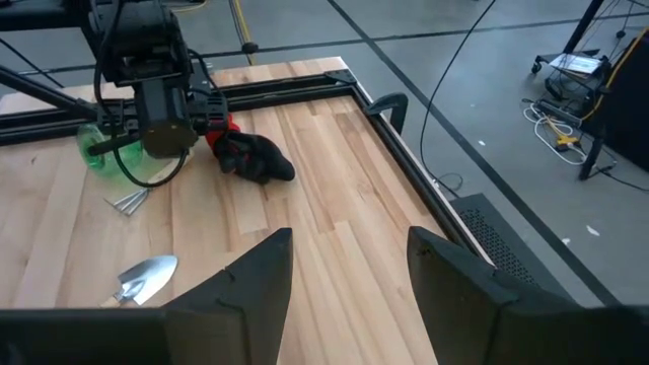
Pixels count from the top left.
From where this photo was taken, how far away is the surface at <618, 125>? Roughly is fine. 1.9 m
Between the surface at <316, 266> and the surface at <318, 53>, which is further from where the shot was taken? The surface at <318, 53>
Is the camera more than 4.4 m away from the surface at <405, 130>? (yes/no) No
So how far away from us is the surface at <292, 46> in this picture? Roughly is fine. 2.9 m
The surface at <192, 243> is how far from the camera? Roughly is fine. 0.5 m
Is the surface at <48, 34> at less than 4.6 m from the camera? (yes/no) Yes
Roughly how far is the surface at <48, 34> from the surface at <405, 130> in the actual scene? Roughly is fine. 3.1 m
